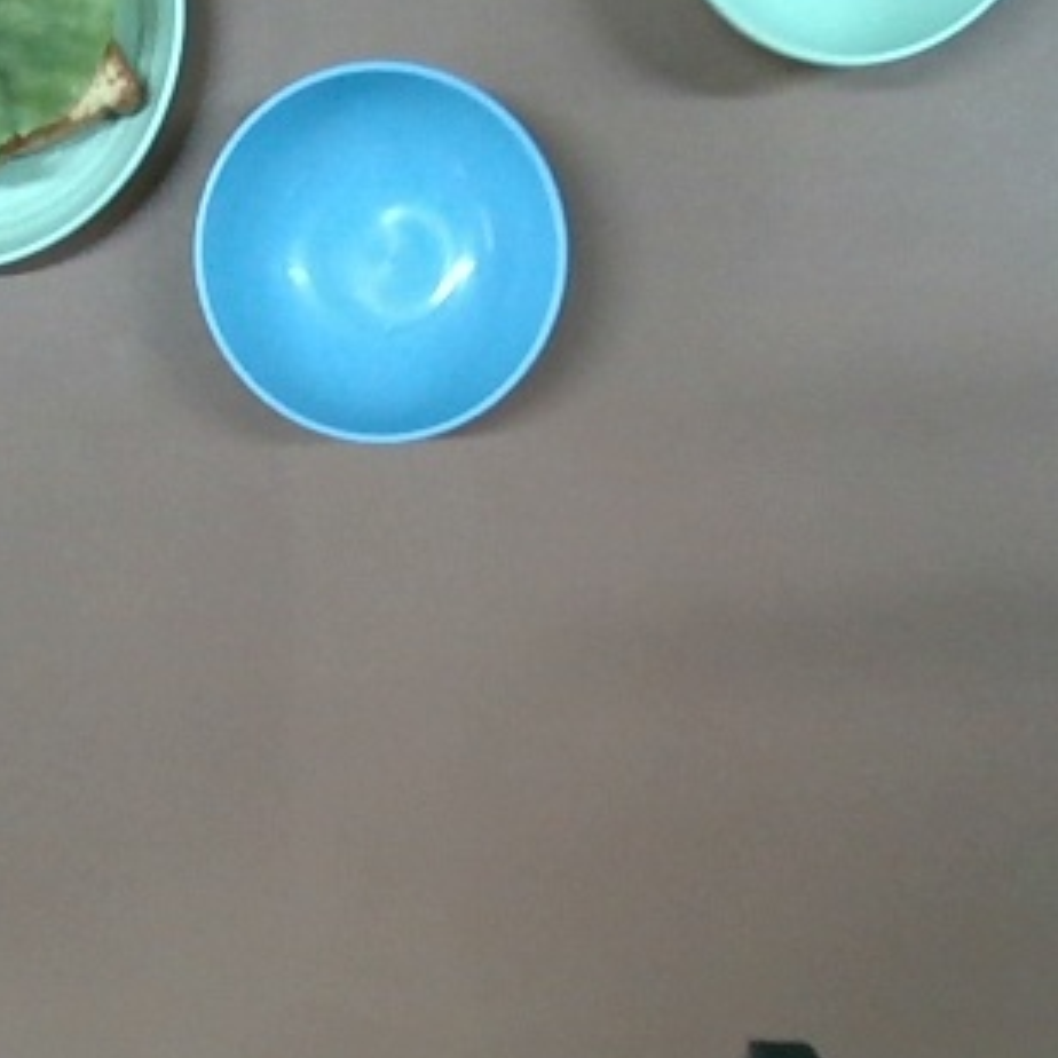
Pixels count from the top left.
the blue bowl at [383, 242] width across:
13 centimeters
